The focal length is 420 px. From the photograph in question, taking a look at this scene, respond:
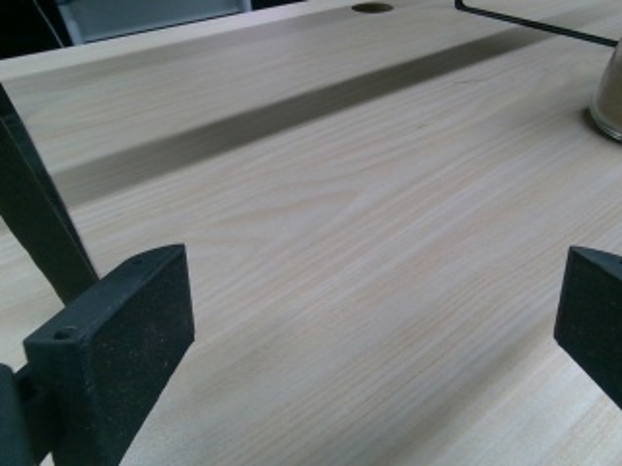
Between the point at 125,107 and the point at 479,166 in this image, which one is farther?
the point at 125,107

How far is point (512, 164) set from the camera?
206 mm

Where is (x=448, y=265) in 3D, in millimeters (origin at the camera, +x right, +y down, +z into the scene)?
(51, 12, 154)

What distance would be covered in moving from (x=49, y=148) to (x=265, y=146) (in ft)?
0.378

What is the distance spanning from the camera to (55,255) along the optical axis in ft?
0.376

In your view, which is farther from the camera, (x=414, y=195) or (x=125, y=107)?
(x=125, y=107)

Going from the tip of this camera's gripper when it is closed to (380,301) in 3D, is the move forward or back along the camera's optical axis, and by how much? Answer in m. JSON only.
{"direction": "forward", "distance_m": 0.029}

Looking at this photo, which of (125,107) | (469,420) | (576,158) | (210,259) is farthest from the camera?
(125,107)

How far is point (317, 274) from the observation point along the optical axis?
0.501 feet

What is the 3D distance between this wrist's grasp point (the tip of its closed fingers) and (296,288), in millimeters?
43

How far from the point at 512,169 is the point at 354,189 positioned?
0.080 m

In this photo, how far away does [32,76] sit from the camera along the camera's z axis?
1.038 ft

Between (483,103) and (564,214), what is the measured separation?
0.387ft

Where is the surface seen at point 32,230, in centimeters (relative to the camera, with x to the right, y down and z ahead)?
(-6.9, -0.1, 10.8)

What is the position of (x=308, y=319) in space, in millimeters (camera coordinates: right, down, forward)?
(-1, 28, 137)

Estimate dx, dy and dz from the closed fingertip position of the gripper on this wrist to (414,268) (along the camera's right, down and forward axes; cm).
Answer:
(2.2, 0.6, 4.0)

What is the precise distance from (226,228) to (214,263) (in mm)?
20

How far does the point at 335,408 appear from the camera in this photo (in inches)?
4.49

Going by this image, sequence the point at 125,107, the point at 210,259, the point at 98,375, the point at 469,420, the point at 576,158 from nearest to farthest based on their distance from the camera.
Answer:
the point at 98,375 < the point at 469,420 < the point at 210,259 < the point at 576,158 < the point at 125,107

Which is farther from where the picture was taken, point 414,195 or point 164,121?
point 164,121

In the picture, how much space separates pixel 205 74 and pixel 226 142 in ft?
0.358

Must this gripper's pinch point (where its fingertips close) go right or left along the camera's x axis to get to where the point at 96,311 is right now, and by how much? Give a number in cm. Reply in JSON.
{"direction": "left", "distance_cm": 4.9}

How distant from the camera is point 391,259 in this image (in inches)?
6.18

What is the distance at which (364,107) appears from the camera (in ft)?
0.864

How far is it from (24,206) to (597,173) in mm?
228

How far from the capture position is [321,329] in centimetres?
13.4

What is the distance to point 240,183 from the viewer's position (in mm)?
199
